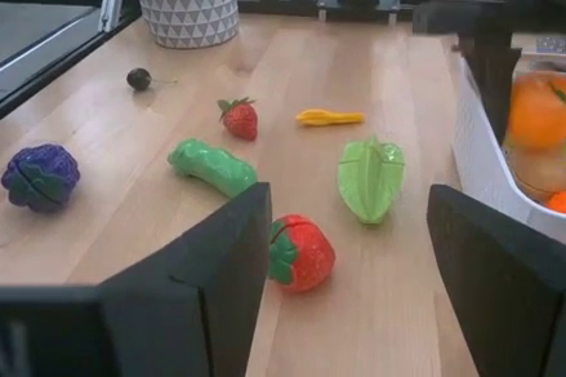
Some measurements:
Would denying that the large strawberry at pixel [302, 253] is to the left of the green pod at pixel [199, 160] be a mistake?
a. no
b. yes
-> a.
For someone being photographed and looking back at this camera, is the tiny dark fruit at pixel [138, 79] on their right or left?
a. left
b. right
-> b.
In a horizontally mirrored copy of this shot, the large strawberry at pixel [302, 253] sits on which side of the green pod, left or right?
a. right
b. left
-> b.
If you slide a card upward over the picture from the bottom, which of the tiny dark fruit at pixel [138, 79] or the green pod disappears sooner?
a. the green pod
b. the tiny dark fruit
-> a.
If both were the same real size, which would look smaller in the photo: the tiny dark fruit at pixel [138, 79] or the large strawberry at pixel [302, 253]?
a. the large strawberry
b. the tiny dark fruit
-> b.
